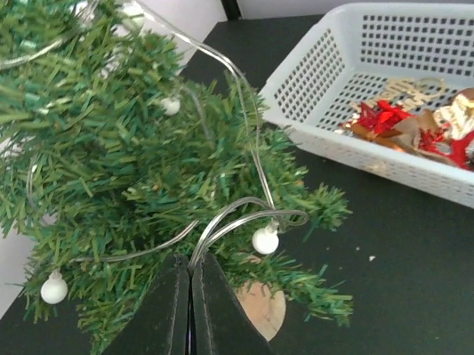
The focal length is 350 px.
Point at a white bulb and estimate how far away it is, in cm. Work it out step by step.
Position in the image: (53, 290)
Edges: (43, 300), (63, 279)
Apparent size = sqrt((63 - 43)**2 + (300 - 279)**2) = 29 px
True size ~ 1.7 cm
Depth = focal length * true size / apparent size = 350 * 1.7 / 29 = 20.5 cm
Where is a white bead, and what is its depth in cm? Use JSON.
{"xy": [170, 104], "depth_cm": 20.3}
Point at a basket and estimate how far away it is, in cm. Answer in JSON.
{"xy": [364, 45], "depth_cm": 56.4}
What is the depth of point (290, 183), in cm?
23.7
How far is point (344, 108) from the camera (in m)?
0.550
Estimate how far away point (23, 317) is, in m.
0.534
